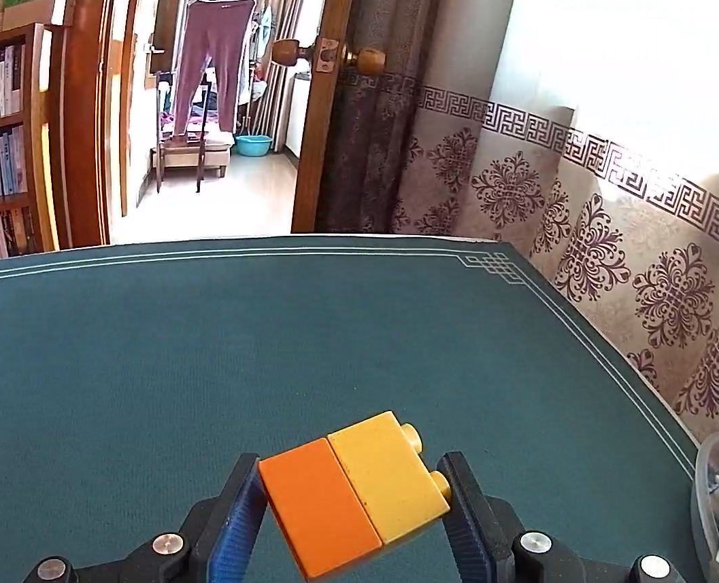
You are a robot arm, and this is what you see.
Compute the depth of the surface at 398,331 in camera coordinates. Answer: Around 35.1cm
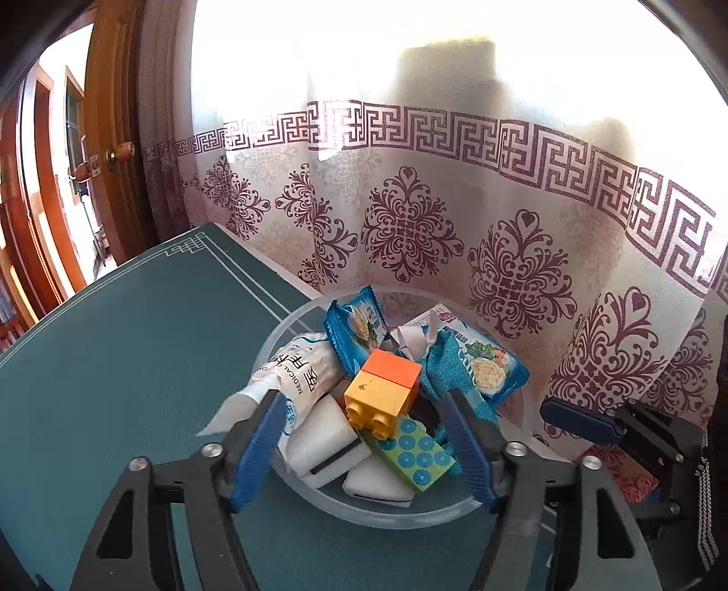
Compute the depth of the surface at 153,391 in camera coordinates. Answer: Around 21.0cm
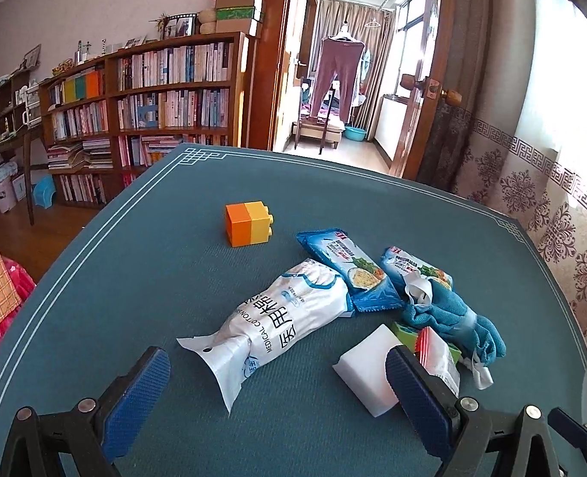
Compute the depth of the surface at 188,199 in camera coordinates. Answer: Around 33.0cm
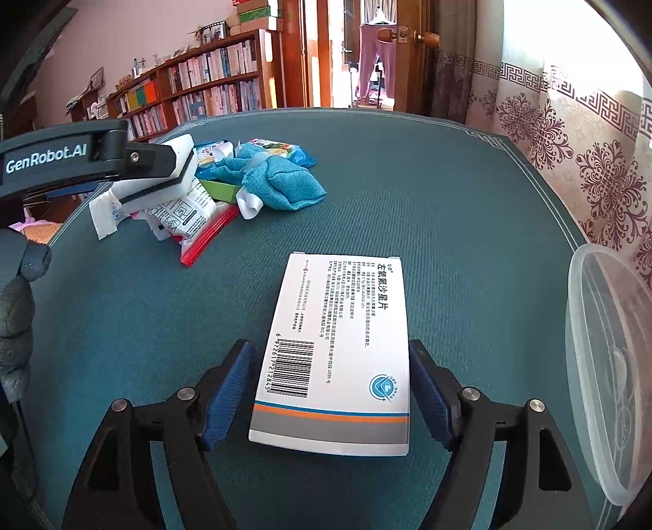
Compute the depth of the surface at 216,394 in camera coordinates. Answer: Around 7.3cm
